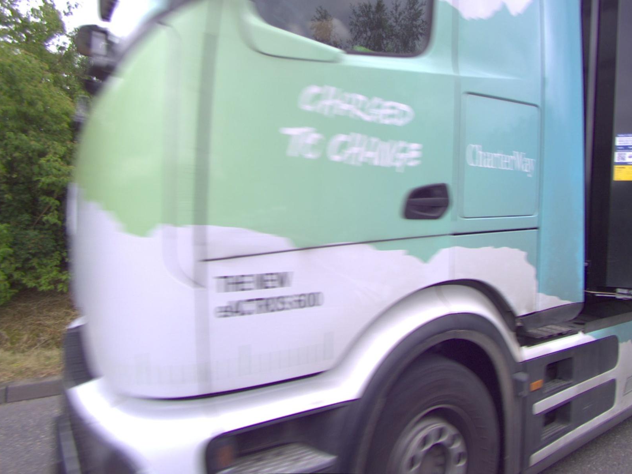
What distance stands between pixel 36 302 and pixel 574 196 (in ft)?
21.4

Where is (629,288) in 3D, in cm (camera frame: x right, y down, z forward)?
(232, 37, 289)

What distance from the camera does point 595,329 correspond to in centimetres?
293

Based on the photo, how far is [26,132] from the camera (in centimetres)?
515

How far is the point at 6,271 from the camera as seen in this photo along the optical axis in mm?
4978

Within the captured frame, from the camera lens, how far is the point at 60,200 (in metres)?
6.06

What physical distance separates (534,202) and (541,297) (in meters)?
0.61

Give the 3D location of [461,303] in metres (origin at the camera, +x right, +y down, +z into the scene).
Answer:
(0.69, 0.30, 1.84)

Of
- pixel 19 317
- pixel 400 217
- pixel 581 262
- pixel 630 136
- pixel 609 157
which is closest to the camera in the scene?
pixel 400 217

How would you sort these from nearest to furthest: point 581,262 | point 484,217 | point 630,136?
point 484,217
point 581,262
point 630,136

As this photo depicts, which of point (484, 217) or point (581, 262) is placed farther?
point (581, 262)

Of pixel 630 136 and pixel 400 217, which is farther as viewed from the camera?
pixel 630 136

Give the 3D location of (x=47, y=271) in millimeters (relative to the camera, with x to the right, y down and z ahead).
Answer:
(-3844, 477, 5565)

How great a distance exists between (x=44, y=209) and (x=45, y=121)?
1295 mm

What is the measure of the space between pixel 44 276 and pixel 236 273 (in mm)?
4738

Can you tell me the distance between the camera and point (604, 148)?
2.65 m

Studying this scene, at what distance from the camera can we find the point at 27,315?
5364 mm

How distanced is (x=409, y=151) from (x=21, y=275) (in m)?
5.94

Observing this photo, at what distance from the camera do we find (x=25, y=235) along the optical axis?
532cm

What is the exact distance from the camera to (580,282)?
2.51 meters

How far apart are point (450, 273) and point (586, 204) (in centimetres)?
137

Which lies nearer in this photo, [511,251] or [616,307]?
[511,251]

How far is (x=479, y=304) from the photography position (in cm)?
191
